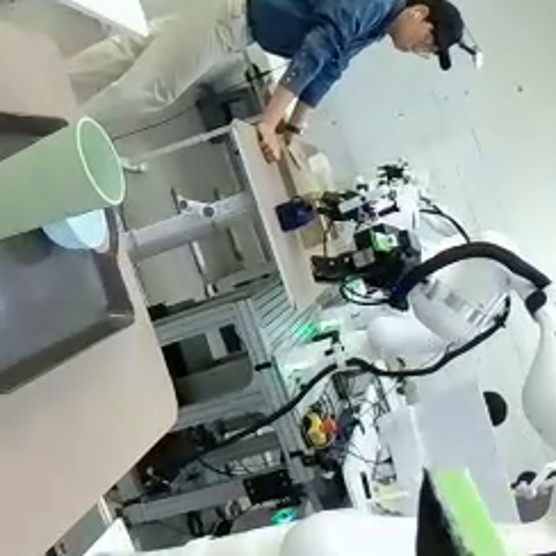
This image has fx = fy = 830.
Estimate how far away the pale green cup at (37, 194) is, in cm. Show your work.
Real size ≈ 7.0 cm
Opposite edges: (23, 150), (46, 221)
Size in the image = √((46 - 23)² + (221 - 150)²) = 75 px
Distance from the camera = focal length · real size / size in the image = 830 · 7.0 / 75 = 77.5 cm
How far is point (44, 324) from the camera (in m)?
0.88
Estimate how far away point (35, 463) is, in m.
0.78
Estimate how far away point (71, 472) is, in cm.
84.0
